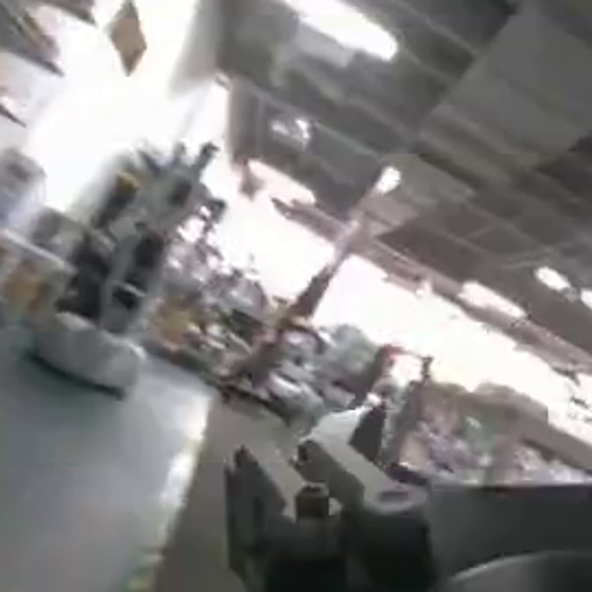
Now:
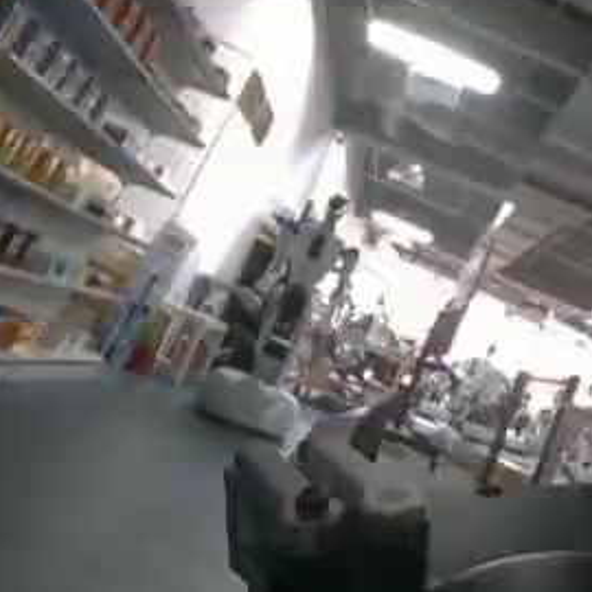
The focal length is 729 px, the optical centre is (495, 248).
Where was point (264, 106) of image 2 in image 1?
[137, 36]
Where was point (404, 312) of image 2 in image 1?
[276, 270]
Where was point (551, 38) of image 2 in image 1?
[450, 9]
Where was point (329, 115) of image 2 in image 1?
[213, 55]
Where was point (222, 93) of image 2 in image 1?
[85, 15]
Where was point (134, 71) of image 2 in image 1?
out of view
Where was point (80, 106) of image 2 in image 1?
out of view
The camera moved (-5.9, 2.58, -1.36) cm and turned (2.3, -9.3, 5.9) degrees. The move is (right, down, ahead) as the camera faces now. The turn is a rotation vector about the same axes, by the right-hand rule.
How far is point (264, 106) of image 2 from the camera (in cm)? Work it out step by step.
In image 1: (137, 36)
Lens distortion: small
With the camera's turn undone = (137, 36) rotated by (-2.3, 9.3, -5.9) degrees = (260, 109)
Parallax in x = 260 - 264 = -4 px, too small to triangulate
Estimated depth ≈ 702.3 cm
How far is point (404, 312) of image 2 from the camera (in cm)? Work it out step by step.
In image 1: (276, 270)
Lens distortion: small
With the camera's turn undone = (276, 270) rotated by (-2.3, 9.3, -5.9) degrees = (404, 314)
Parallax in y = 314 - 312 = 2 px, too small to triangulate
Estimated depth ≈ 1115.6 cm
